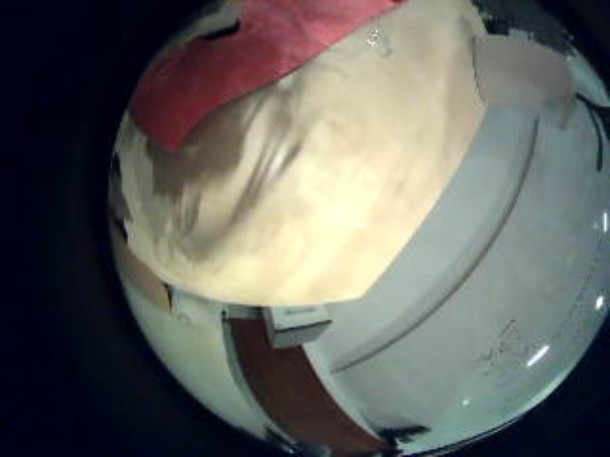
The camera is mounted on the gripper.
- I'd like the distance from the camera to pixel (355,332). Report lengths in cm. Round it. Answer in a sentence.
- It's about 74cm away.
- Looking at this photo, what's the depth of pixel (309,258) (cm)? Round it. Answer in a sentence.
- The depth is 16cm.
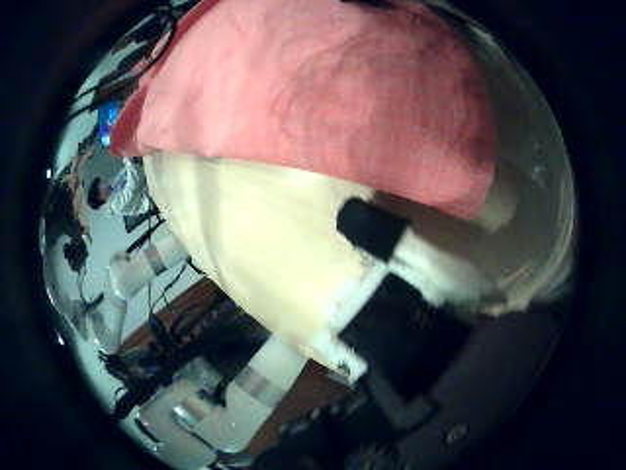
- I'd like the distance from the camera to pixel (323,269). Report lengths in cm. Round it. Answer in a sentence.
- It's about 10cm away.
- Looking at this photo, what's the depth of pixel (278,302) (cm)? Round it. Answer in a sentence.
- The depth is 16cm.
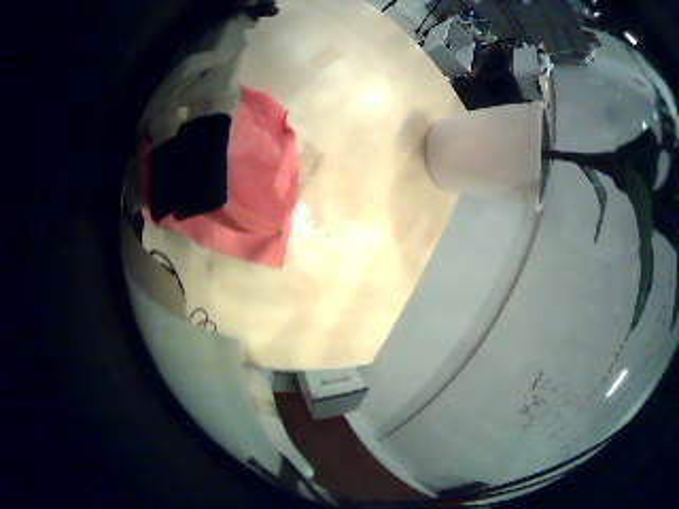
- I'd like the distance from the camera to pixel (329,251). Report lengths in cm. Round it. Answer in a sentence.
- It's about 24cm away.
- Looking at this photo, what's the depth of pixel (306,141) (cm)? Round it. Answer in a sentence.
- The depth is 18cm.
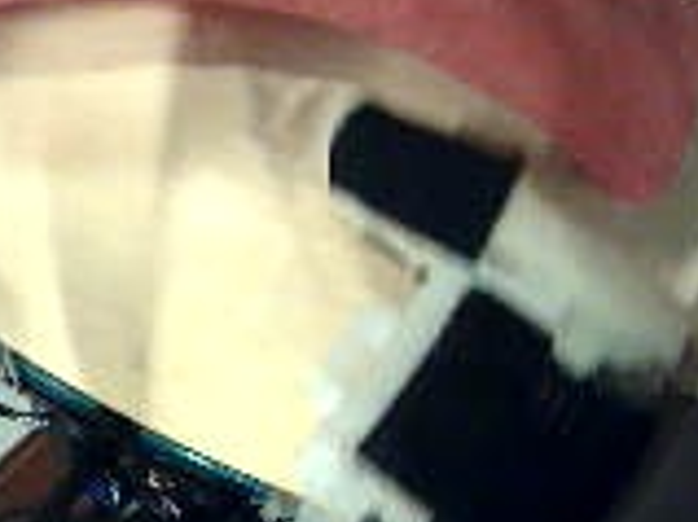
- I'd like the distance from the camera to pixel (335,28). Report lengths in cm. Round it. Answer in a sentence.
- It's about 9cm away.
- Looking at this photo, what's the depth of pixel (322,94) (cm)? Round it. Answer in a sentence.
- The depth is 10cm.
